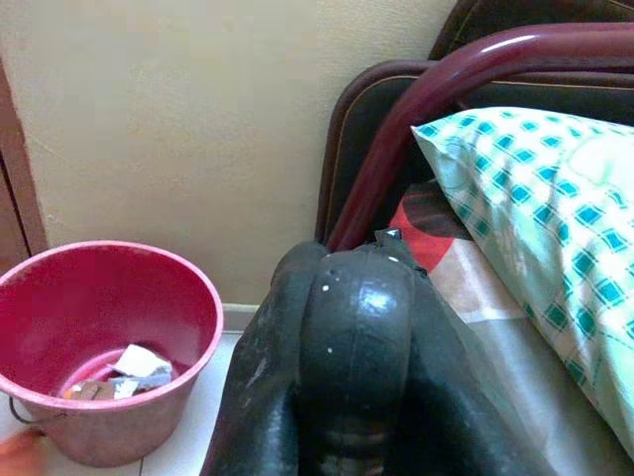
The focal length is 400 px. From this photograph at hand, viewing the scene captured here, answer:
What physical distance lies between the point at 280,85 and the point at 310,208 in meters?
0.221

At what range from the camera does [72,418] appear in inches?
20.74

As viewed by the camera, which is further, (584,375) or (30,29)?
(30,29)

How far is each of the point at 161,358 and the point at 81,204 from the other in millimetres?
333

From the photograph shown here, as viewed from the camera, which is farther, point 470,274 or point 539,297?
point 470,274

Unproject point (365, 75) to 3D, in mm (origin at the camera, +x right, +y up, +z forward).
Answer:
(62, 201, 522)

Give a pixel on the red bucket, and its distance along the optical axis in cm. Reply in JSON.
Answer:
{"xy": [94, 346], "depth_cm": 75.2}

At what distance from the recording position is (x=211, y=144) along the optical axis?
601 millimetres

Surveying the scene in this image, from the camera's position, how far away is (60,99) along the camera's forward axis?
0.535 meters

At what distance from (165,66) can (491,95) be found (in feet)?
1.325

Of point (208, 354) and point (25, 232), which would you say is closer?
point (208, 354)

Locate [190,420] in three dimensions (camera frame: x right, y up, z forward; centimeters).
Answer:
(-23.5, -35.1, 75.5)

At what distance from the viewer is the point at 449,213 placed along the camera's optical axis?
43.8 centimetres

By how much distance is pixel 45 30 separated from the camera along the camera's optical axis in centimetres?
48.0

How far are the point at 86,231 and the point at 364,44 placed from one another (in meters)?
0.535

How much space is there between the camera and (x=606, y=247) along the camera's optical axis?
0.286 m

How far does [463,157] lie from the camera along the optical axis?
0.416m

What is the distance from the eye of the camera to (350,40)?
527 millimetres
